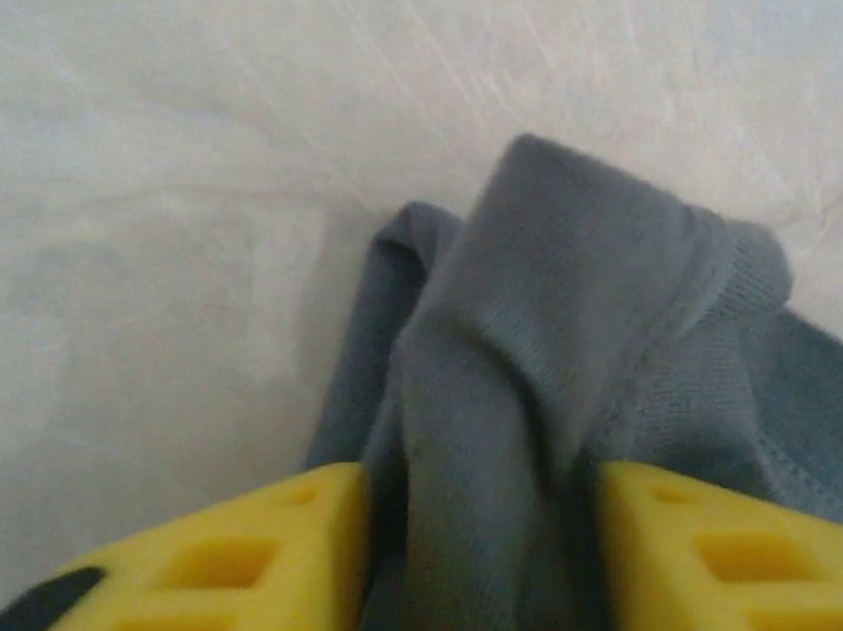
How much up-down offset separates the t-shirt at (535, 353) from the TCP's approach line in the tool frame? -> Roughly 2.2cm up.
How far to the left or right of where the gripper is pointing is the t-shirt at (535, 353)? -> 0.7cm right to line up with the t-shirt at (535, 353).
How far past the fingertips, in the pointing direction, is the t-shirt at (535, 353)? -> Roughly 0.5cm.
